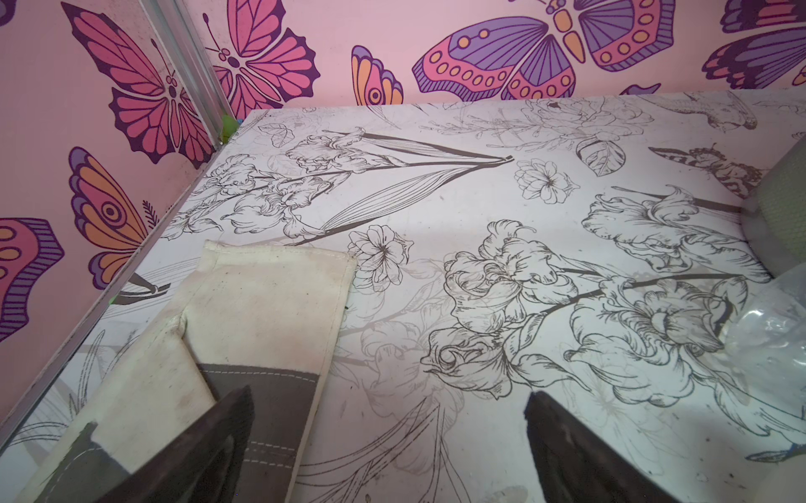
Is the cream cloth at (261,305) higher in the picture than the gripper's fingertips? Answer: yes
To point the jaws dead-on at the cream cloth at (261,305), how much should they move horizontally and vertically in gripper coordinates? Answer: 90 millimeters left and 36 millimeters down
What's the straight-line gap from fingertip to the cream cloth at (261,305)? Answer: 137 millimeters
